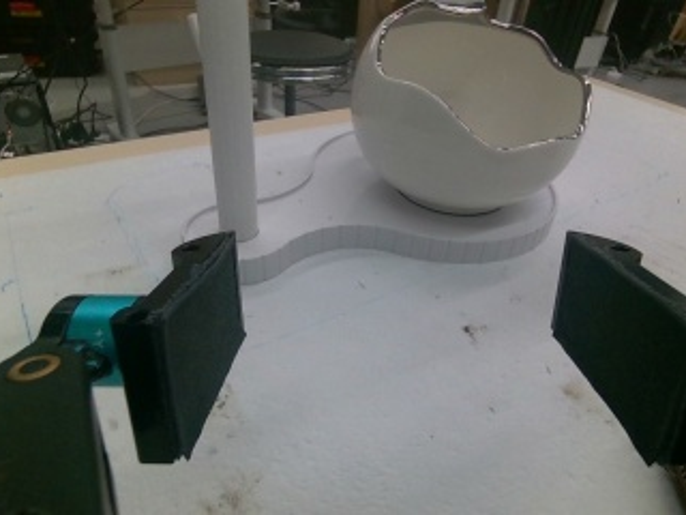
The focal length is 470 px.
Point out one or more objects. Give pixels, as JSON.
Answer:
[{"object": "eggshell-shaped white bowl", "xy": [466, 106]}]

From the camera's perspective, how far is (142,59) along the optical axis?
1.636m

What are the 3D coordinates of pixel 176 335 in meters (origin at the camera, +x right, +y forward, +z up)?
(-0.027, 0.076, -0.013)

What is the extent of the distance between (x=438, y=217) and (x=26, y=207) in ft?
0.808

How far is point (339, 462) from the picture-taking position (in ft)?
0.546

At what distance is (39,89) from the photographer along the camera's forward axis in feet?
4.433

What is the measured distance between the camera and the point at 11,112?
134.2 cm

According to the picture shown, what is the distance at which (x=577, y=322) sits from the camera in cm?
10.1

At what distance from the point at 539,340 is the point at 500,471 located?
0.250 ft

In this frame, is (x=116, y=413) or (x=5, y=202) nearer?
(x=116, y=413)

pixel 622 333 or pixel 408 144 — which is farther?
pixel 408 144

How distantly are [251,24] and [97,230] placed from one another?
1.808m

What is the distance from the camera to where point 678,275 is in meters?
0.271

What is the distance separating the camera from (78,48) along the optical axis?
2.220 metres

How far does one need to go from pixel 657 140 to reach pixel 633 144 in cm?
4.0

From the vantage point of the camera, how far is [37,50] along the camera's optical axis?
7.219ft

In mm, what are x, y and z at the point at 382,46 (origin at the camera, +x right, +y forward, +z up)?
(22, 253, 115)

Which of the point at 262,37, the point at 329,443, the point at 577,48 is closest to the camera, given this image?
the point at 329,443
